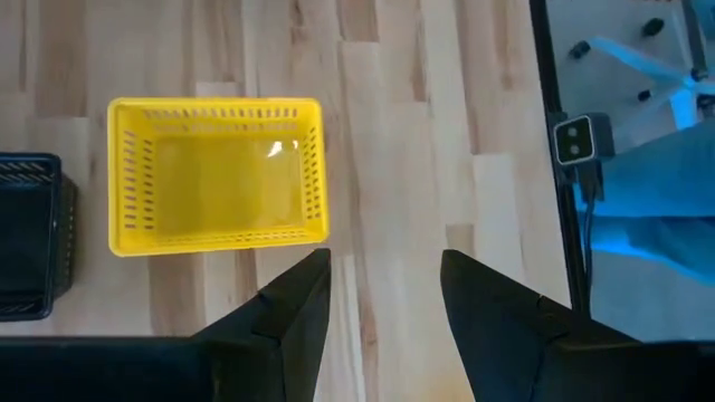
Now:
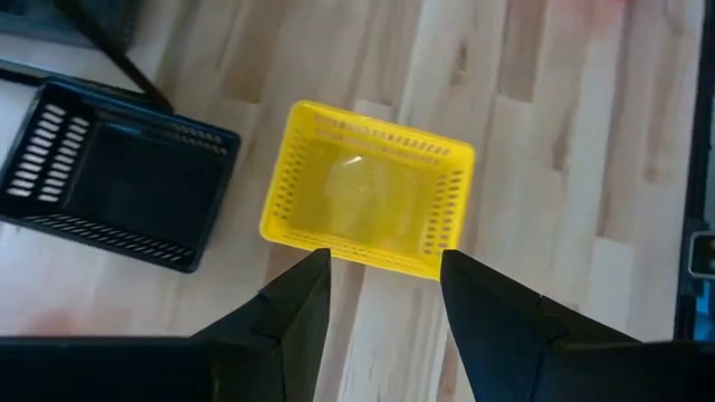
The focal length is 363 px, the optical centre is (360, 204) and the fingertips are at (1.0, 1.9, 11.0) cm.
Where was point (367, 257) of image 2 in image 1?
[252, 241]
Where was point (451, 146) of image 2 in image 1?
[297, 105]
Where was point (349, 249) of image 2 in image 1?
[231, 238]
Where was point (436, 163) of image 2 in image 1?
[293, 126]
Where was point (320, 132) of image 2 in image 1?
[159, 128]
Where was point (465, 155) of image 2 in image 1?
[309, 110]
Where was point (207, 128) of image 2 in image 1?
[14, 158]
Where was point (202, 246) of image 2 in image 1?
[55, 284]
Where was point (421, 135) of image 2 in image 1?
[270, 102]
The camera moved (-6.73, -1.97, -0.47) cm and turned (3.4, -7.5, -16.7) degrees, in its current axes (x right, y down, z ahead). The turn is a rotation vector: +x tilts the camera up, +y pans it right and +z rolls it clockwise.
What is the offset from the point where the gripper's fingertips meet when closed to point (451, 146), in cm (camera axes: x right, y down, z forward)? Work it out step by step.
Match in image 1: (297, 105)
Lens distortion: small
Corrected for the turn = (297, 105) rotated by (-3.4, 7.5, 16.7) degrees = (372, 122)
Parallax in x = 372 - 451 = -79 px
Pixels from centre = 372 - 360 = 12 px
Depth = (focal length * move right - pixels from centre * move ahead) / parallax = (363 * (-6.73) - 12 * (-0.47)) / (-79) = (-2442.99 - (-5.64)) / (-79) = -2437.35 / (-79) = 30.9 cm
Right of the camera = (x - centre x) * depth / focal length = (451 - 360) * 30.9 / 363 = 7.7 cm
Down from the camera = (y - centre y) * depth / focal length = (146 - 204) * 30.9 / 363 = -4.9 cm
Offset = (right, down, depth) - fingertips = (7.7, -4.9, 30.9) - (1.0, 1.9, 11.0) = (6.7, -6.8, 19.9) cm
Would the fingertips close on that exact spot? no
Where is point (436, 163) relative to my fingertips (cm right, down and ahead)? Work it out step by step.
Match in image 1: (293, 126)
Lens distortion: small
Corrected for the turn = (293, 126) rotated by (-3.4, 7.5, 16.7) degrees = (363, 140)
Parallax in x = 363 - 436 = -73 px
Pixels from centre = 363 - 360 = 3 px
Depth = (focal length * move right - pixels from centre * move ahead) / parallax = (363 * (-6.73) - 3 * (-0.47)) / (-73) = (-2442.99 - (-1.41)) / (-73) = -2441.58 / (-73) = 33.4 cm
Right of the camera = (x - centre x) * depth / focal length = (436 - 360) * 33.4 / 363 = 7.0 cm
Down from the camera = (y - centre y) * depth / focal length = (163 - 204) * 33.4 / 363 = -3.8 cm
Offset = (right, down, depth) - fingertips = (7.0, -3.8, 33.4) - (1.0, 1.9, 11.0) = (6.0, -5.7, 22.4) cm
Would the fingertips close on that exact spot? no
